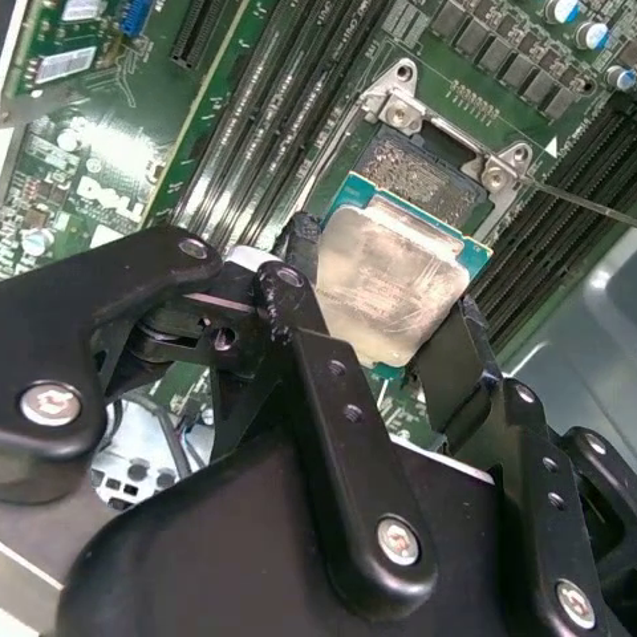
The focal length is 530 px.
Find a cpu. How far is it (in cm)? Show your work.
Location: (386, 282)
Endpoints: (319, 242), (446, 317)
Size in pixels = √((446 − 319)² + (317 − 242)²) = 147 px
Actual size ≈ 4.2 cm
Depth = focal length × actual size ÷ size in pixels = 530 × 4.2 ÷ 147 = 15.1 cm
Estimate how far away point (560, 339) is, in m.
0.237
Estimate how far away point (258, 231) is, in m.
0.213
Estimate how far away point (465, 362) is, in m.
0.134
